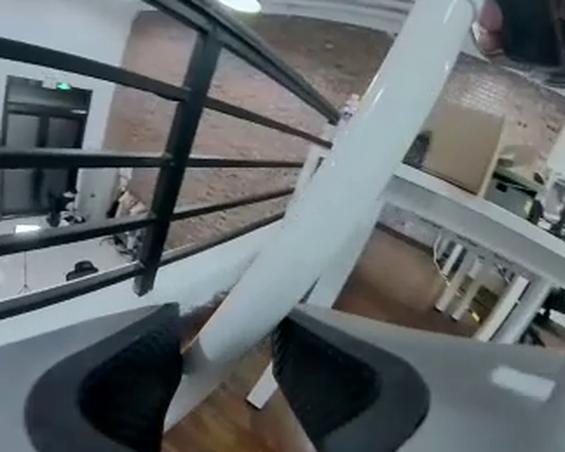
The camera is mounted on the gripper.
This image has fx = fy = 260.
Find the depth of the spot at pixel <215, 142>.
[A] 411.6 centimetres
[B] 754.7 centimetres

A

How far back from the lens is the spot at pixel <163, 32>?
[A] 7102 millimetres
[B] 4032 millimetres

B

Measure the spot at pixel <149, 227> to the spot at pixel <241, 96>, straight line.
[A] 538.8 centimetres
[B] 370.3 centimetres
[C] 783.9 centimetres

B

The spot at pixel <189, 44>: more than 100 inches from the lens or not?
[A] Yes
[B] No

A

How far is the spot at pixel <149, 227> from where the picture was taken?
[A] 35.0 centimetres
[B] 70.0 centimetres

B

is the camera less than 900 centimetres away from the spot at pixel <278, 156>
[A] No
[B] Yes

B

